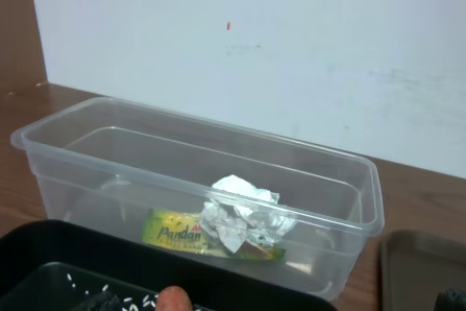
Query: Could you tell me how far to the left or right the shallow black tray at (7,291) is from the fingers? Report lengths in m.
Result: left by 0.21
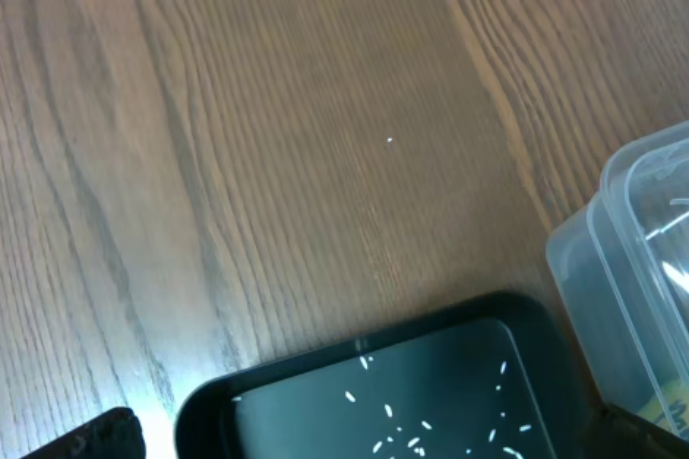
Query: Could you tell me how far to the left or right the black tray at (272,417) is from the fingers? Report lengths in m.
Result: left by 0.05
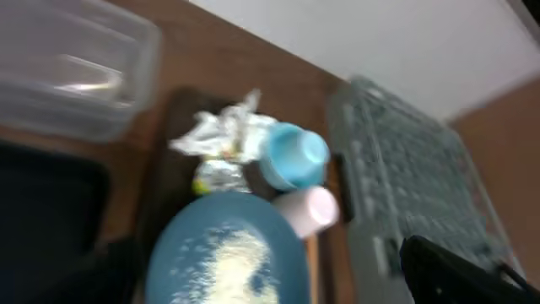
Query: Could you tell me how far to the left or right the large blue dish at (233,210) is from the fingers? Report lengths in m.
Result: left by 0.05
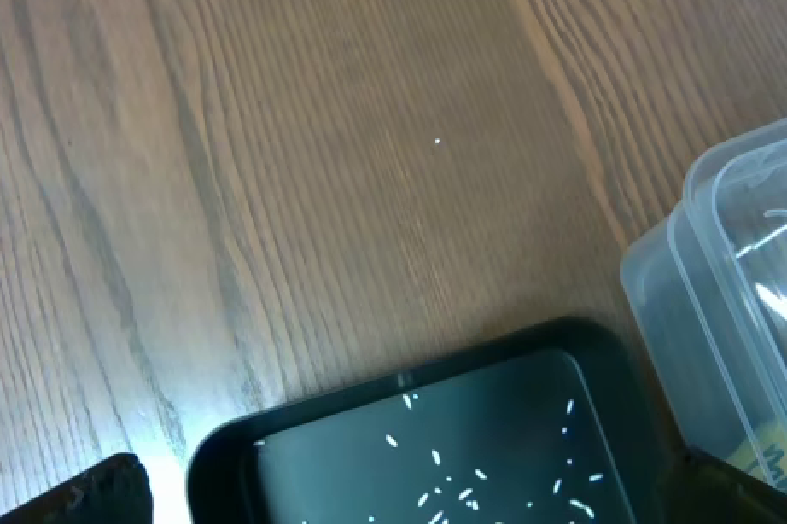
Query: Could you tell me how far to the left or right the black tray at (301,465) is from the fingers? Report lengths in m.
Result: left by 0.05
